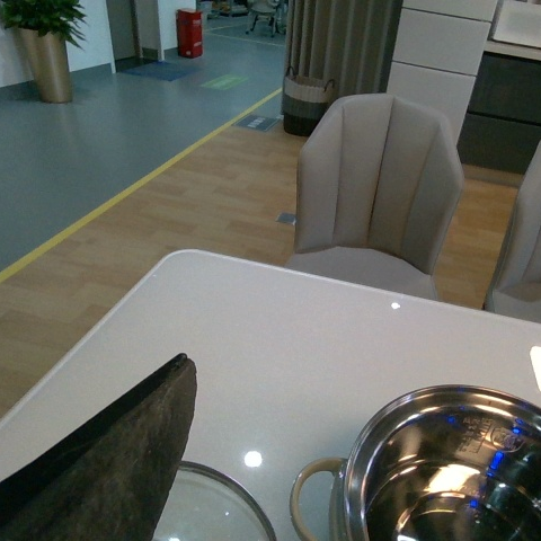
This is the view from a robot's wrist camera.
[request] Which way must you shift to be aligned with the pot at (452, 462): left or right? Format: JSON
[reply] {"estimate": "right"}
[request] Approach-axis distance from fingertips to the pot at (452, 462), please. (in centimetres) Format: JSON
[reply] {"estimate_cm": 19.3}
